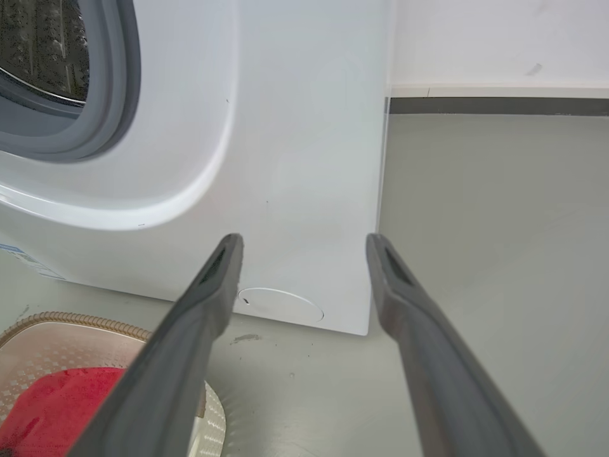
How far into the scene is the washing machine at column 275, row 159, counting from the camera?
approximately 20.5 centimetres

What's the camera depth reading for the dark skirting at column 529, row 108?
approximately 70.8 centimetres

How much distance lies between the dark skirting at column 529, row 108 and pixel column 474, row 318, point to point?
approximately 55.3 centimetres

